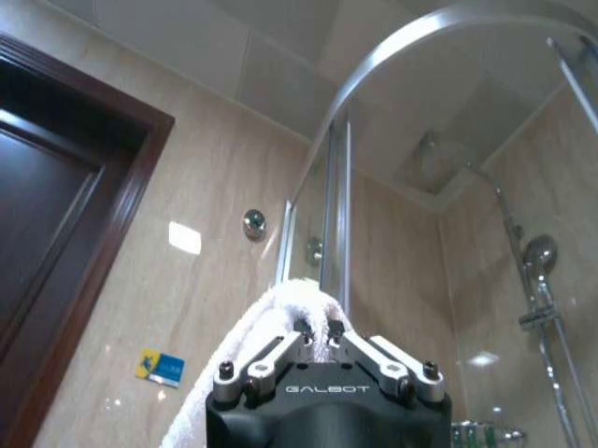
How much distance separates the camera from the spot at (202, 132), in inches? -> 51.6
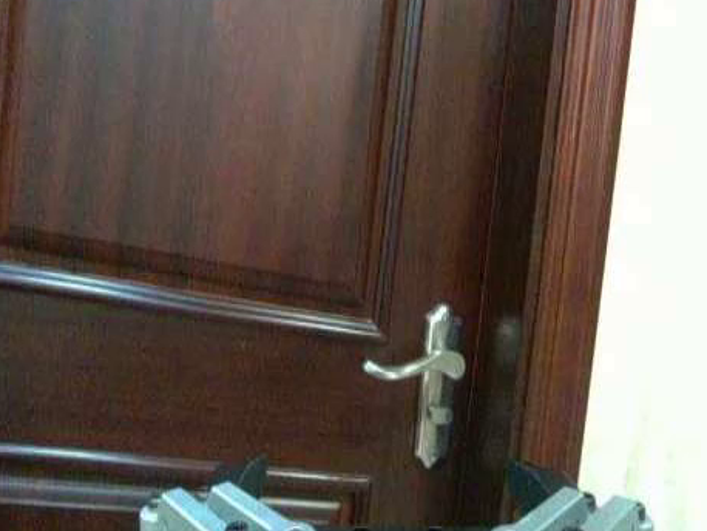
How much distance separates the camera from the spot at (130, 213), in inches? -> 20.6
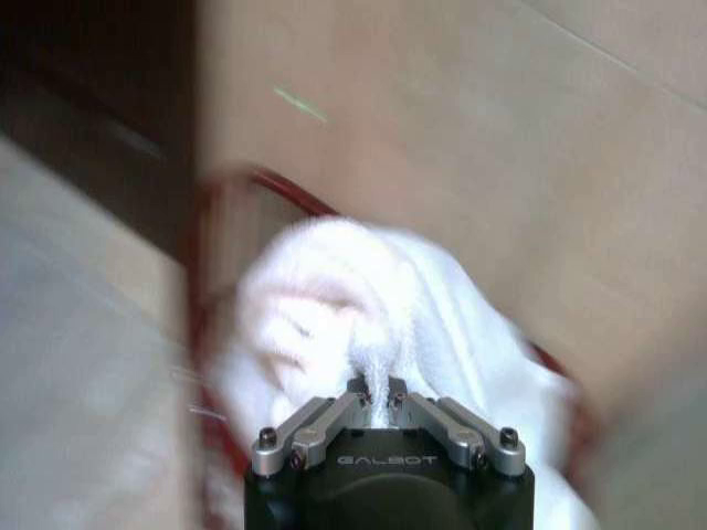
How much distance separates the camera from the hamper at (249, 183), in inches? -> 15.0
